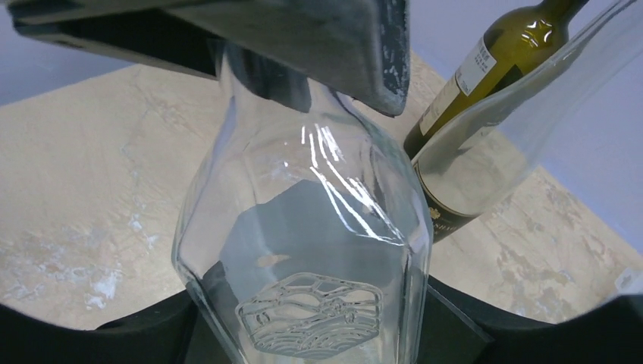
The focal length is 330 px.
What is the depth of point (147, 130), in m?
0.370
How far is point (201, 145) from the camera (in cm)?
37.8
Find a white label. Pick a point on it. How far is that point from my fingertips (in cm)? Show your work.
Where the fingertips would meet: pixel (322, 267), depth ≈ 14.6 cm
White label: pixel (478, 64), depth ≈ 31.4 cm
Ahead = object depth - fingertip depth = 31.4 - 14.6 = 16.8 cm
Right of the fingertips ≈ 14.8 cm
Down from the fingertips ≈ -15.3 cm
Straight-line distance = √(ahead² + right² + down²) = √(16.8² + 14.8² + (-15.3)²) = 27.1 cm
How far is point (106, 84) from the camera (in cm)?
38.5
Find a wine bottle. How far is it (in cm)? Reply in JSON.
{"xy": [528, 34], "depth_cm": 28.4}
